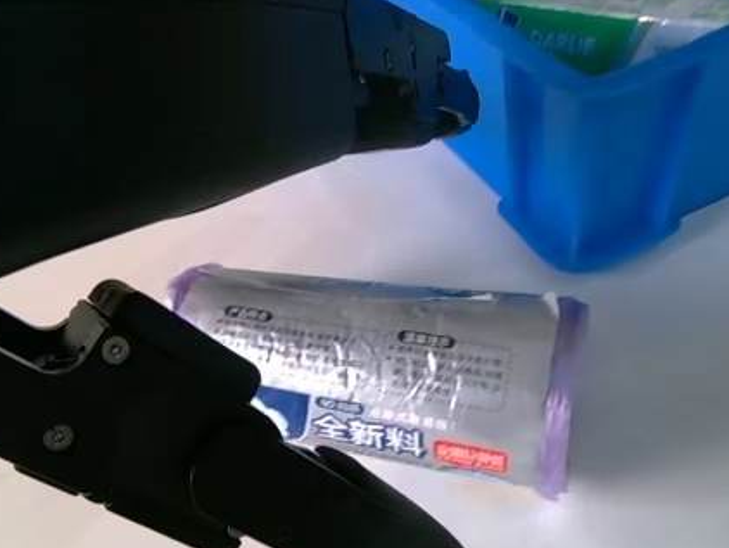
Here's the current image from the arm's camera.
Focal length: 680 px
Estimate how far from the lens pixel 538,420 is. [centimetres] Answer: approximately 15.7 cm
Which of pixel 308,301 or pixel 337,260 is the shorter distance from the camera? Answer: pixel 308,301
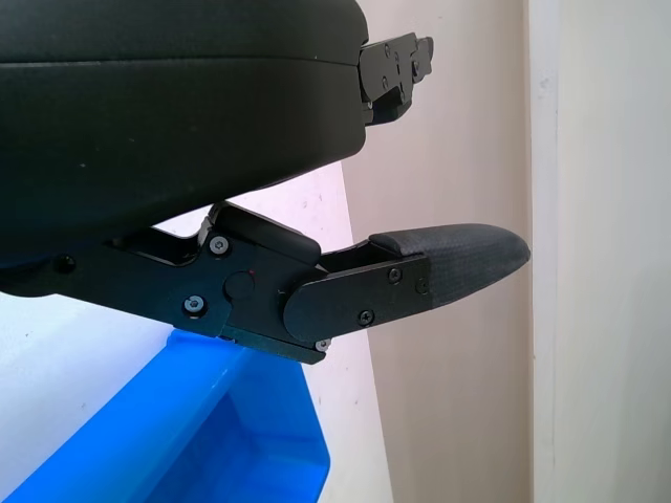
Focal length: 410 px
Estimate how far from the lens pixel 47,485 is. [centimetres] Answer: approximately 18.2 cm
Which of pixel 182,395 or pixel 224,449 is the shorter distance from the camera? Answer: pixel 182,395
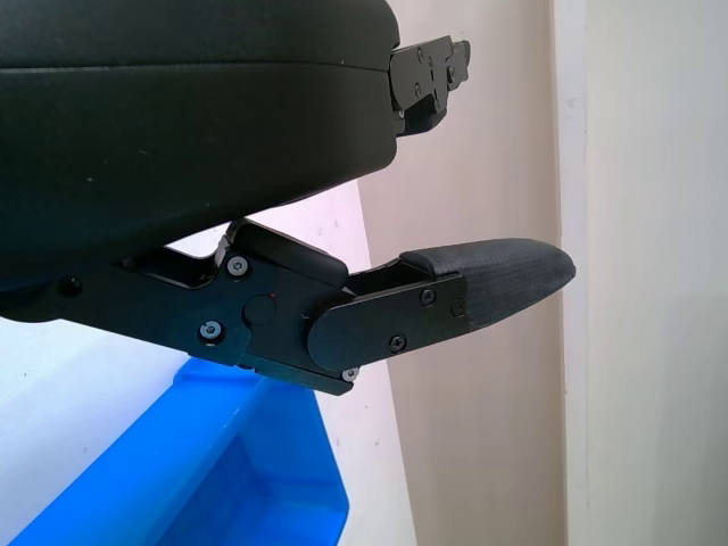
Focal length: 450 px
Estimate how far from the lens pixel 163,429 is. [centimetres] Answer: approximately 22.5 cm
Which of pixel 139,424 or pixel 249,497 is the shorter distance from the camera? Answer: pixel 139,424
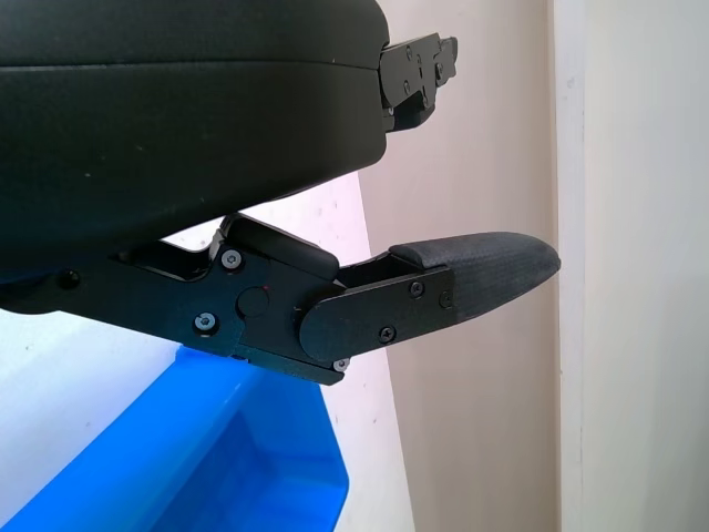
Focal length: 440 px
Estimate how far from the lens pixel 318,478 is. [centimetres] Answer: approximately 32.4 cm
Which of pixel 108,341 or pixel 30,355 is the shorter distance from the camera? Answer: pixel 30,355
